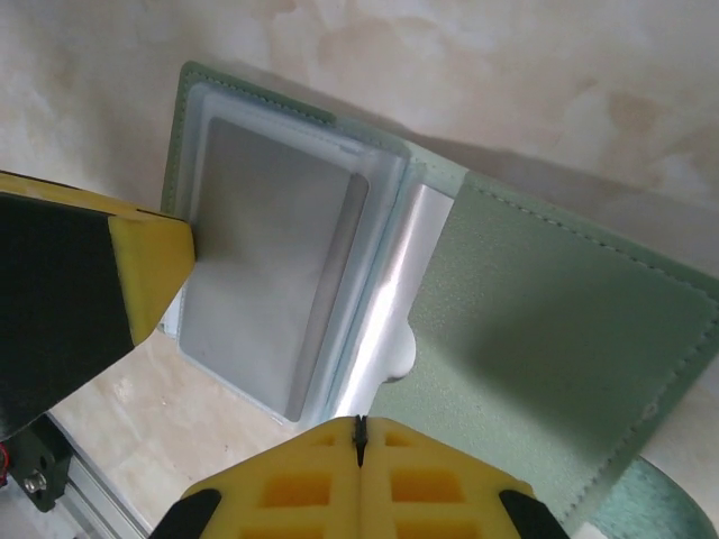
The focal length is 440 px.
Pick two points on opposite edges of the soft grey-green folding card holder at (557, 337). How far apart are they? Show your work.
True span ≈ 13.6 cm
Edges: (192, 222), (672, 405)
Span in the image = √((672 - 192)² + (405 - 222)²) = 514 px
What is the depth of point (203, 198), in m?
0.139
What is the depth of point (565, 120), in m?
0.098
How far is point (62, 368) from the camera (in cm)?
10.5
